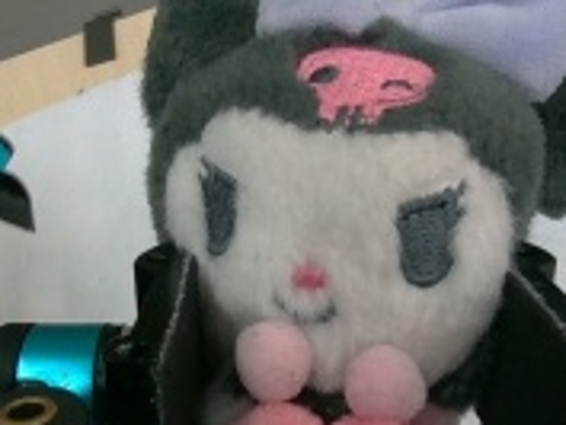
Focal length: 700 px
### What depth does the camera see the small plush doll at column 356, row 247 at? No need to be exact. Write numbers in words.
eight centimetres

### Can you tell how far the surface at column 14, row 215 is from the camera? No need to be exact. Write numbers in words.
twenty-four centimetres

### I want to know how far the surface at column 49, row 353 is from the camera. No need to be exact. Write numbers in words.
eight centimetres

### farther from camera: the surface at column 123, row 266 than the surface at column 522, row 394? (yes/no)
yes

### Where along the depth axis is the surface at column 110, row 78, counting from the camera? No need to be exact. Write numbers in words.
forty-four centimetres

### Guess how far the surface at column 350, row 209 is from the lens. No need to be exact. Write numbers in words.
eight centimetres

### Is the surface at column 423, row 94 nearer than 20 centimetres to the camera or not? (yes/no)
yes

